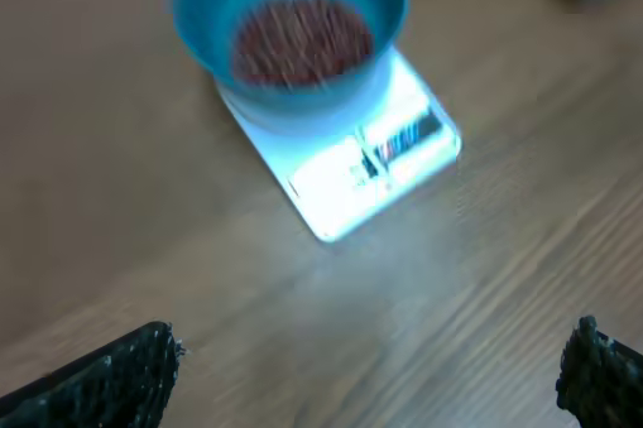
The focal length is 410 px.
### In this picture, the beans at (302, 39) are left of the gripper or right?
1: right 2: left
2

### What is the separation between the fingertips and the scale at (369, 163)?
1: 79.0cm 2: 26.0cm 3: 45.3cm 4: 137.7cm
2

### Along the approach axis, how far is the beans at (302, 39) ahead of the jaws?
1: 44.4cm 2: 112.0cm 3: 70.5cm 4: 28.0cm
4

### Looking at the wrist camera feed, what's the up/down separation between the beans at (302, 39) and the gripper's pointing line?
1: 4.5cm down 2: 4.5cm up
2

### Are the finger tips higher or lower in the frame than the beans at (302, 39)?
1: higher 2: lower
2

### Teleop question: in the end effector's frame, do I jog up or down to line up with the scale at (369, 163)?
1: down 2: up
1

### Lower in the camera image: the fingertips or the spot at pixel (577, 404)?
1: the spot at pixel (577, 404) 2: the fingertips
1

